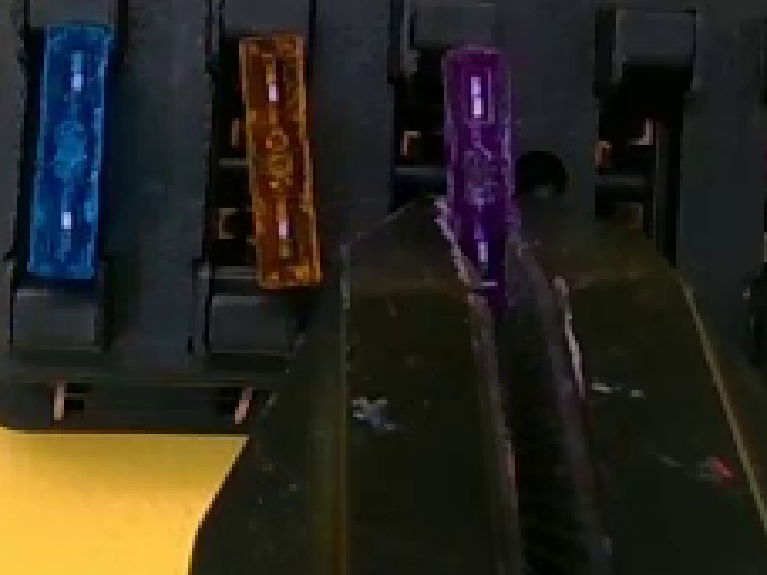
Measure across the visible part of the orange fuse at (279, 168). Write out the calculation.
Actual size ≈ 2.0 cm
Edge pixels: (269, 35), (289, 287)
Size in the image = √((289 − 269)² + (287 − 35)²) = 253 px
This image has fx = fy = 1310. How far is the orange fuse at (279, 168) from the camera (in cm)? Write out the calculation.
Distance from the camera = focal length × actual size ÷ size in the image = 1310 × 2.0 ÷ 253 = 10.4 cm
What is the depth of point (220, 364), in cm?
10.6
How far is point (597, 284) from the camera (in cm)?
8.1
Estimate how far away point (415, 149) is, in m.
0.112
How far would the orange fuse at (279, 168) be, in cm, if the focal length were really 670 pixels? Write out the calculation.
Distance from the camera = focal length × actual size ÷ size in the image = 670 × 2.0 ÷ 253 = 5.3 cm
